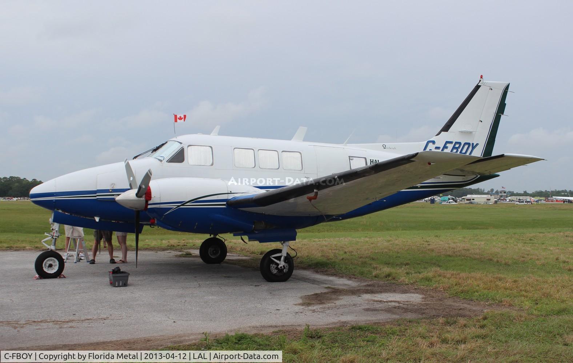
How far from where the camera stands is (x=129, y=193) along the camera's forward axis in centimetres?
884

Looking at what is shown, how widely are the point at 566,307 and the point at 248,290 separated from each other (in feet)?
18.0

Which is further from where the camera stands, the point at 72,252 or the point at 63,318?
the point at 72,252

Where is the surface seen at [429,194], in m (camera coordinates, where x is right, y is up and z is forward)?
(4.14, -0.38, 12.55)

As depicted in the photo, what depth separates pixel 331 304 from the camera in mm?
7414

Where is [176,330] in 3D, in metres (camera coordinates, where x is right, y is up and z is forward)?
(-1.42, -1.93, 5.64)

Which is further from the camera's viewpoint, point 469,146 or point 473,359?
point 469,146

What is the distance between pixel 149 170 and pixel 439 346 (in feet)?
20.0

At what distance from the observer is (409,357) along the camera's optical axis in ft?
15.4

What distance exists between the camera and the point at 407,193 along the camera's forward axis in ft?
40.5

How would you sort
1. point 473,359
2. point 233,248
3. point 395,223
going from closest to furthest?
point 473,359 → point 233,248 → point 395,223

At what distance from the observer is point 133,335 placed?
212 inches

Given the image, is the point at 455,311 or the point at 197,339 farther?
the point at 455,311

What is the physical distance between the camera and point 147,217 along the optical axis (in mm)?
10297

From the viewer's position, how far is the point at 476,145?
12992 mm

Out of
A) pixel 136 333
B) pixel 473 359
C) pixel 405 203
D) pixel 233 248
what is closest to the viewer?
pixel 473 359

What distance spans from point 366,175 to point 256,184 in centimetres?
336

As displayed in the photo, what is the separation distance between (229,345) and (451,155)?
189 inches

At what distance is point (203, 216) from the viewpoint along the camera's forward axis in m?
9.28

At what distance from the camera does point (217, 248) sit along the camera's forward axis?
12.4 meters

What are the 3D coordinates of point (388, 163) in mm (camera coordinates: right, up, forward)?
(1833, 322, 7797)

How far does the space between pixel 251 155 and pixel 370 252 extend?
5955mm

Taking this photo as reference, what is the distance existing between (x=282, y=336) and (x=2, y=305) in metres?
4.67
